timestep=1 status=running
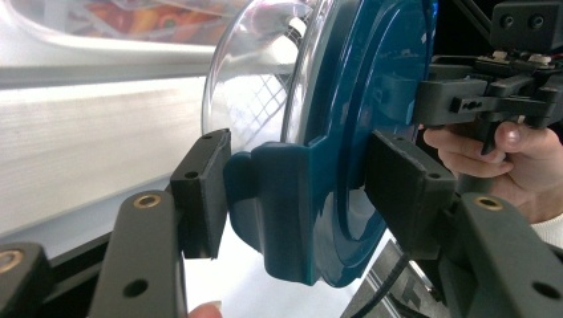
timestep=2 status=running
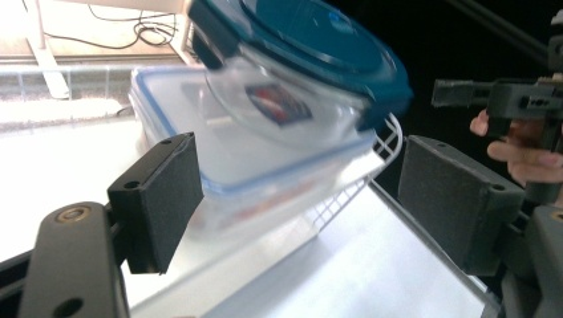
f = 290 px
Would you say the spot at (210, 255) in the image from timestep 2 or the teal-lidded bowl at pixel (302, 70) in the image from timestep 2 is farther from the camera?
spot at (210, 255) in the image from timestep 2
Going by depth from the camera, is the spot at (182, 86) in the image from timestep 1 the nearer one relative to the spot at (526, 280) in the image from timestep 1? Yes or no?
no
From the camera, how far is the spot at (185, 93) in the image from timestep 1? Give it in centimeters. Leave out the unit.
45.5
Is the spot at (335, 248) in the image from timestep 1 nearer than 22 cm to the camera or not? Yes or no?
yes
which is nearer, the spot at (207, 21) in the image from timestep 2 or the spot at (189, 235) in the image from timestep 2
spot at (207, 21) in the image from timestep 2
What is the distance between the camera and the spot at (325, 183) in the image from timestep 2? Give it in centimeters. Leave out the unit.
28.6
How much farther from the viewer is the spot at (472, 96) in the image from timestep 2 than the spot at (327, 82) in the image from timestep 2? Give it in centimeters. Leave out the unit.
10.9
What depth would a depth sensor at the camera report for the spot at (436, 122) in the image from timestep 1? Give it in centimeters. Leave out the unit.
16.4
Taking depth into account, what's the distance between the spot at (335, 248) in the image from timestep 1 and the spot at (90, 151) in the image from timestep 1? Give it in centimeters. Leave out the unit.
31.3
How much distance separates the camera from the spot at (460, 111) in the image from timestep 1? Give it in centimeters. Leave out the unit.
16.0
